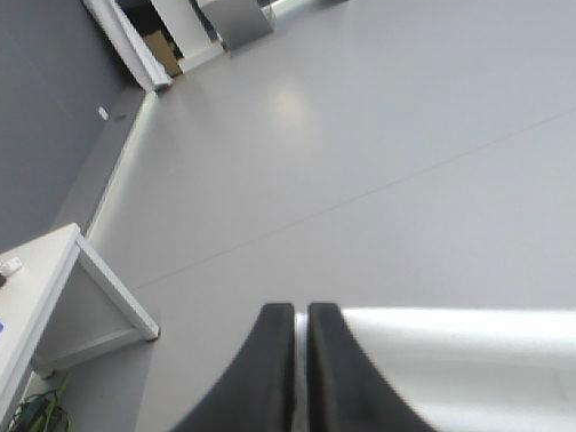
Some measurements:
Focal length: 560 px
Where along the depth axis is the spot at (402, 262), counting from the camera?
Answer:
6.9 feet
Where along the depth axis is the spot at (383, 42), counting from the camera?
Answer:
13.0 feet
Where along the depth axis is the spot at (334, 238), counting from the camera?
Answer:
8.0 feet
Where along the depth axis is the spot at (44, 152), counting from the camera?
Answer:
13.1 feet
